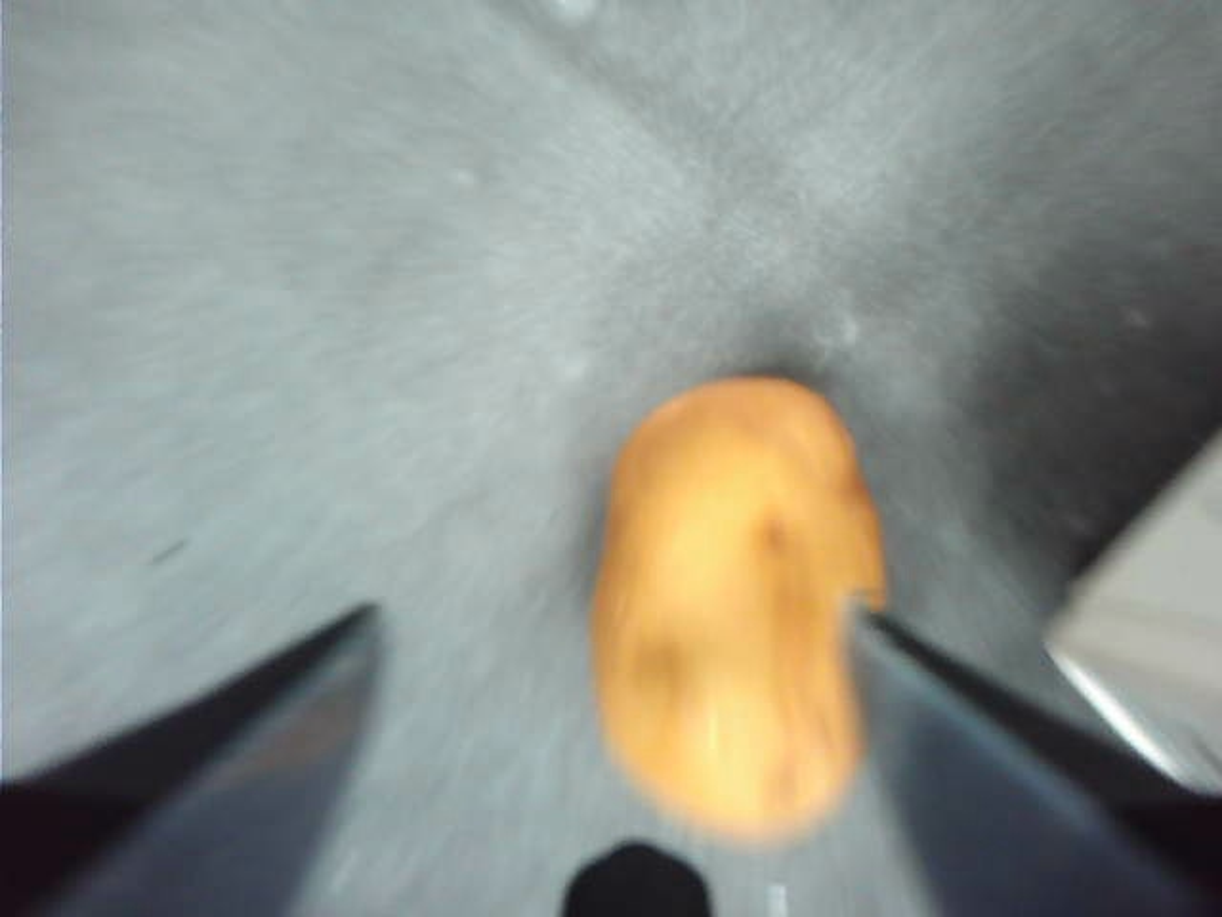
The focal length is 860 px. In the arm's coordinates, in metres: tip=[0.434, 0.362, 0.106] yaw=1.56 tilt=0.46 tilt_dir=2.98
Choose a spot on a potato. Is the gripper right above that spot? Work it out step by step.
Potato: at (736, 604)
Spot straight below the gripper: (613, 607)
Gap right in the image ≈ 0.021 m
Gap up in the image ≈ 0.001 m
Image right, in the arm's axes = (cos(yaw), sin(yaw)) = (cos(1.56), sin(1.56)) = (0.011, 1.000)
Image up, in the arm's axes = (-sin(yaw), cos(yaw)) = (-1.000, 0.011)
Move = gap right · image right + gap up · image up = 0.021 · (0.011, 1.000) + 0.001 · (-1.000, 0.011) = (-0.001, 0.021) m
Goal = tip + move = (0.434, 0.362) + (-0.001, 0.021) = (0.433, 0.383) m
Distance to move = √((-0.001)² + 0.021²) = 0.021 m
Lined up (within 0.02 m)? 0.021 ≥ 0.02, so no
